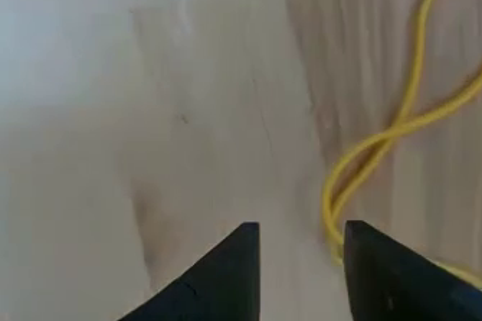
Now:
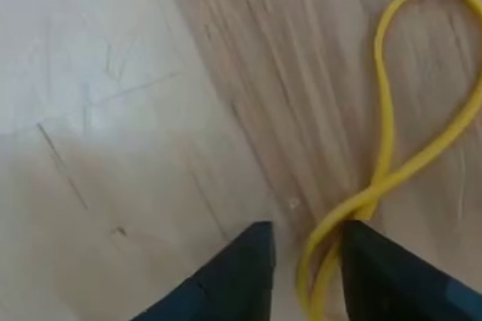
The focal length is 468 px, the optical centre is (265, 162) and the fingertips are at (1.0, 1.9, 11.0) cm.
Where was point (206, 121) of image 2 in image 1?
[275, 40]
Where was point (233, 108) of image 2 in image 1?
[299, 35]
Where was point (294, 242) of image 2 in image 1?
[323, 163]
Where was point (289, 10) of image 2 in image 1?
out of view
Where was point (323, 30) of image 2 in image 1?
out of view
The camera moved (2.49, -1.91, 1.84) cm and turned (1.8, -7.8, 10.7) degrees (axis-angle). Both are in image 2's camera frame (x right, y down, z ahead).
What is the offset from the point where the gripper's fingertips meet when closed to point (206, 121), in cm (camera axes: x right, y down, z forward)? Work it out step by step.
Same point in image 1: (275, 40)
Lens distortion: small
Corrected for the turn = (275, 40) rotated by (-1.8, 7.8, -10.7) degrees = (317, 49)
Parallax in x = 317 - 206 = 111 px
Pixels from centre = 317 - 265 = 52 px
Depth = (focal length · move right - pixels from centre · move ahead) / parallax = (468 · 2.49 - 52 · 1.84) / 111 = (1165.32 - 95.68) / 111 = 1069.64 / 111 = 9.6 cm
Right of the camera = (x - centre x) · depth / focal length = (206 - 265) · 9.6 / 468 = -1.2 cm
Down from the camera = (y - centre y) · depth / focal length = (121 - 162) · 9.6 / 468 = -0.8 cm
From the fingertips = (right, down, depth) - fingertips = (-1.2, -0.8, 9.6) - (1.0, 1.9, 11.0) = (-2.2, -2.7, -1.4) cm
Would the fingertips close on that exact spot? no
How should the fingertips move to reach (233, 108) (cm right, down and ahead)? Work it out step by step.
Same point in image 1: (299, 35)
Lens distortion: small
Corrected for the turn = (299, 35) rotated by (-1.8, 7.8, -10.7) degrees = (340, 39)
Parallax in x = 340 - 233 = 107 px
Pixels from centre = 340 - 265 = 75 px
Depth = (focal length · move right - pixels from centre · move ahead) / parallax = (468 · 2.49 - 75 · 1.84) / 107 = (1165.32 - 138) / 107 = 1027.32 / 107 = 9.6 cm
Right of the camera = (x - centre x) · depth / focal length = (233 - 265) · 9.6 / 468 = -0.7 cm
Down from the camera = (y - centre y) · depth / focal length = (108 - 162) · 9.6 / 468 = -1.1 cm
From the fingertips = (right, down, depth) - fingertips = (-0.7, -1.1, 9.6) - (1.0, 1.9, 11.0) = (-1.7, -3.0, -1.4) cm
Would the fingertips close on that exact spot? no
